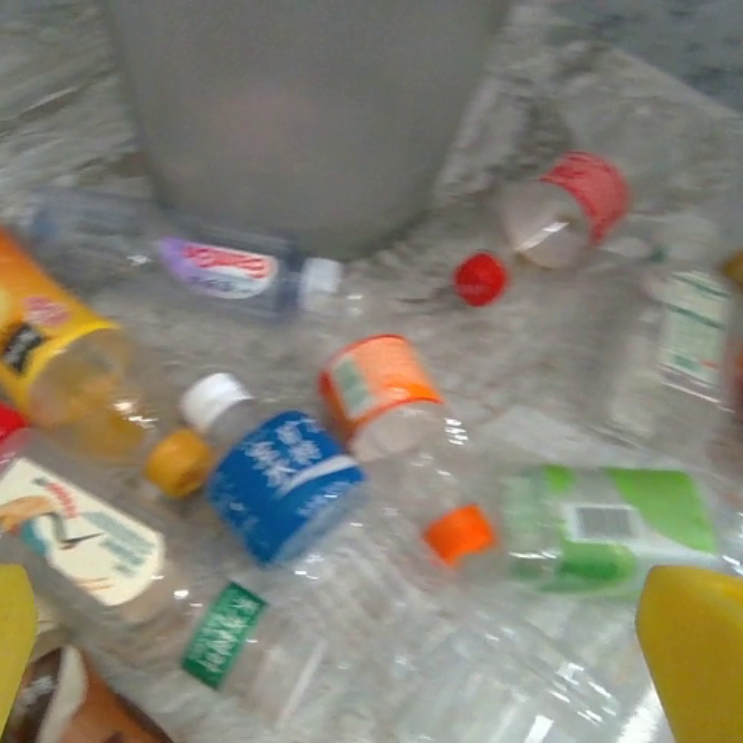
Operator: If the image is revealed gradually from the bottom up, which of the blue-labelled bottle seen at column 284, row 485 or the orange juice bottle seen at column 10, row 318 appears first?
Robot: the blue-labelled bottle
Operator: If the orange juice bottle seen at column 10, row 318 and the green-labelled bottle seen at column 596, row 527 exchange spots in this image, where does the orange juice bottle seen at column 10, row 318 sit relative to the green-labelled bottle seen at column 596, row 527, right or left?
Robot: right
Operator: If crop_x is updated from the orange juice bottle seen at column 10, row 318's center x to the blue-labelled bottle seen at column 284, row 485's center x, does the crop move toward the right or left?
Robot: right
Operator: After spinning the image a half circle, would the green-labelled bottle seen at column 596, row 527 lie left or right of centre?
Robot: left
